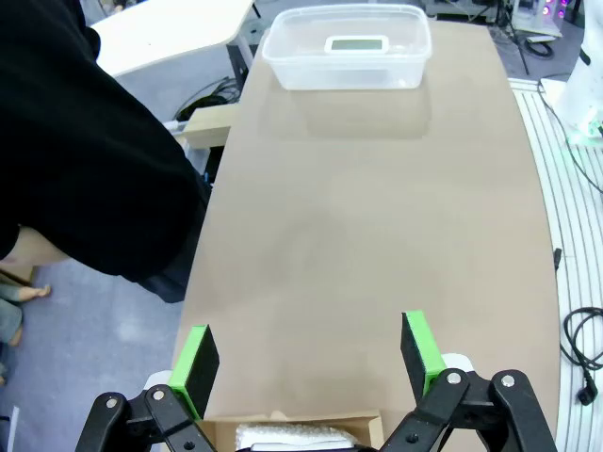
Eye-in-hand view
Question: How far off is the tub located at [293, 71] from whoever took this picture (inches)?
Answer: 24.6 inches.

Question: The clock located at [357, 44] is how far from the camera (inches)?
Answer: 25.6 inches.

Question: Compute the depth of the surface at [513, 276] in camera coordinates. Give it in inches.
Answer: 17.7 inches.

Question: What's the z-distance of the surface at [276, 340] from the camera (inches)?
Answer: 19.0 inches.

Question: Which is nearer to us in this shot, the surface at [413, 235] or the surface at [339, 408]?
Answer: The surface at [339, 408].

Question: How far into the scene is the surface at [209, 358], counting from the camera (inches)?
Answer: 5.2 inches.

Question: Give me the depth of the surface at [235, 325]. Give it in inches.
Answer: 19.9 inches.

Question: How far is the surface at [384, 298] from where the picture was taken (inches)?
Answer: 18.9 inches.

